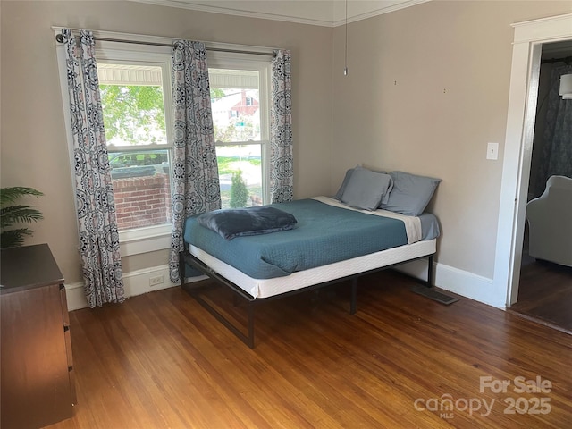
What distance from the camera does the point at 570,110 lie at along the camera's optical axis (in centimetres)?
597

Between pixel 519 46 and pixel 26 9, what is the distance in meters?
3.34

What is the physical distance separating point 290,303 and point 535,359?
1725mm

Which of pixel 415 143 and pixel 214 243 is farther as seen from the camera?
pixel 415 143

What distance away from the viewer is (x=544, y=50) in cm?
546

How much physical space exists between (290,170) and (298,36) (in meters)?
1.28

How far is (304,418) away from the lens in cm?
218

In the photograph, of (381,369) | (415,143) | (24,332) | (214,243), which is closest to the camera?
(24,332)

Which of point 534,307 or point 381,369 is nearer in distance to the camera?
point 381,369

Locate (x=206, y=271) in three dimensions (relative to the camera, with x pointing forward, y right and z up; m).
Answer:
(3.32, -0.60, -0.43)

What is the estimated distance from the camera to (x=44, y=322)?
2.09m

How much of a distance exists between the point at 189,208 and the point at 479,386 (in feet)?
8.24

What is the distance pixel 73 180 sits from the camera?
3.23 m

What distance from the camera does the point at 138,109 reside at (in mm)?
3494

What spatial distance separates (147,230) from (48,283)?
164cm

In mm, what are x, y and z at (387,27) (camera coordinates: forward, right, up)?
(3881, 898, 1658)

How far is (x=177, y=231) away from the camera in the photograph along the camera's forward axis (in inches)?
145

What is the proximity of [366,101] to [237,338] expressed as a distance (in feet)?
8.29

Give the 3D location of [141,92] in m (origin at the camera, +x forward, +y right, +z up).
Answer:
(3.48, -1.15, 0.97)

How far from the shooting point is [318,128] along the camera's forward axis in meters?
4.51

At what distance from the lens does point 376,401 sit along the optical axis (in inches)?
90.8

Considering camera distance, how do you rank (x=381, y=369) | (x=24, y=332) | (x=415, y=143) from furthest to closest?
(x=415, y=143) > (x=381, y=369) > (x=24, y=332)
